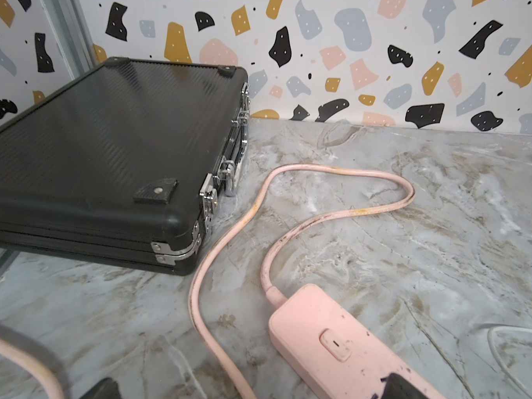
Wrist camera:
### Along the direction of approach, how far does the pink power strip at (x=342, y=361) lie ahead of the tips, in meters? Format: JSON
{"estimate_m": 0.040}

